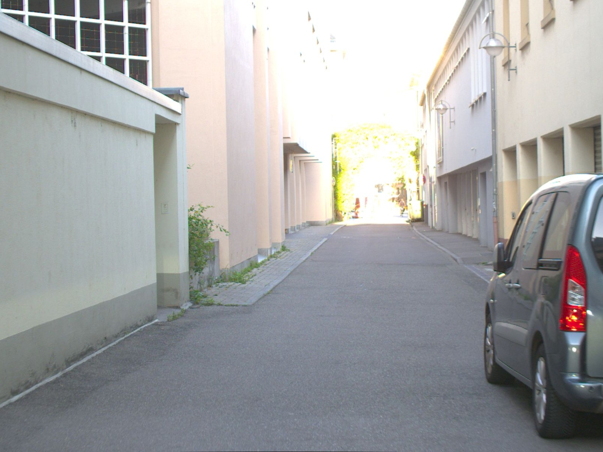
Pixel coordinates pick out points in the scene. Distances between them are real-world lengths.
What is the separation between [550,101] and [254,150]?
6.31 meters

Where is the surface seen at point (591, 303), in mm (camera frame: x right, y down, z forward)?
(1788, 476, 7995)

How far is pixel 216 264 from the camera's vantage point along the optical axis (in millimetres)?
19933

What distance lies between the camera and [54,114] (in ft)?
36.7

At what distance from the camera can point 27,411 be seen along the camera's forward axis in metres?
9.52

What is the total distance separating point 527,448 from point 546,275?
1.13 m

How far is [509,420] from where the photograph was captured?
9443 mm

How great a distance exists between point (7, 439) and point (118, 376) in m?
3.16

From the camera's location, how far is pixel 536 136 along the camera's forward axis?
1078 inches

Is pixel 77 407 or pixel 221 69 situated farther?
pixel 221 69

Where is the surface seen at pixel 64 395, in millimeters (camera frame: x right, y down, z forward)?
(-1874, 1335, 10193)

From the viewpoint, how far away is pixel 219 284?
22.8 meters

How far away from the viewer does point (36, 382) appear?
10.4m

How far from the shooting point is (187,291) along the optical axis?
61.4 ft

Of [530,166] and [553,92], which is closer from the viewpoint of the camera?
[553,92]

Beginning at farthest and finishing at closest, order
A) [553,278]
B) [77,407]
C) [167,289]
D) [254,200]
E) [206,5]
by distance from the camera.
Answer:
[254,200]
[206,5]
[167,289]
[77,407]
[553,278]

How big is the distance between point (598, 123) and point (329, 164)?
56.2m

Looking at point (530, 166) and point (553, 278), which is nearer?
point (553, 278)

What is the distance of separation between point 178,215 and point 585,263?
1124 centimetres

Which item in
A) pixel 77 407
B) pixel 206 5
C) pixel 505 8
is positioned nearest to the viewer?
pixel 77 407

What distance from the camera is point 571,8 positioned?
73.4ft

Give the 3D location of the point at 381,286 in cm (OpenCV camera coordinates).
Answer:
(149, 112, 2395)

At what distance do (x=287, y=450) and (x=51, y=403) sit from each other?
260 centimetres
